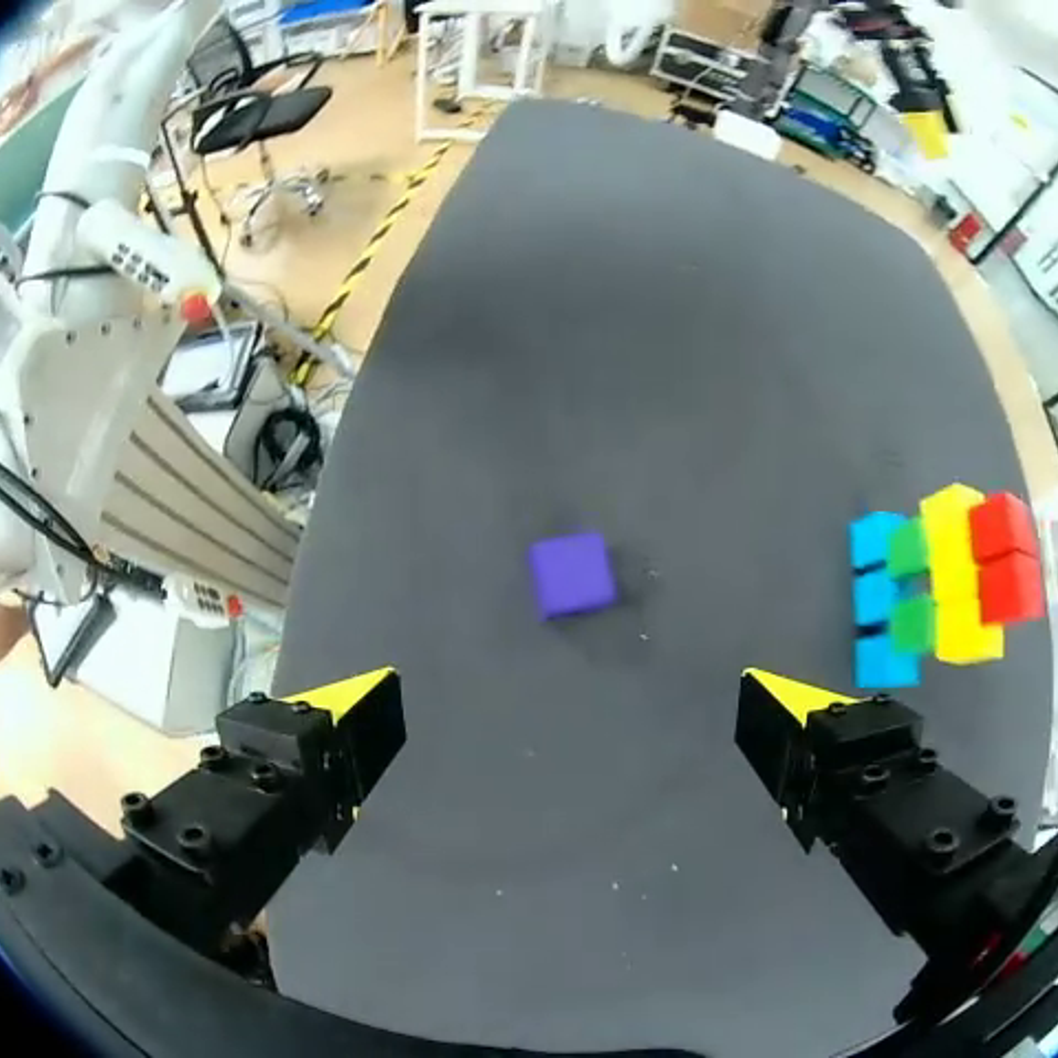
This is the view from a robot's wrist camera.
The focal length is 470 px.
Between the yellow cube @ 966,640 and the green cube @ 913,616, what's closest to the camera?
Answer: The yellow cube.
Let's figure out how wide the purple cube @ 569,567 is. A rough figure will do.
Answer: 32 mm.
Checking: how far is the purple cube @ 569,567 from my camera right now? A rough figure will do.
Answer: 190 mm.
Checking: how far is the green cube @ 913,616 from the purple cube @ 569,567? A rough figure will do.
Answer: 191 mm.
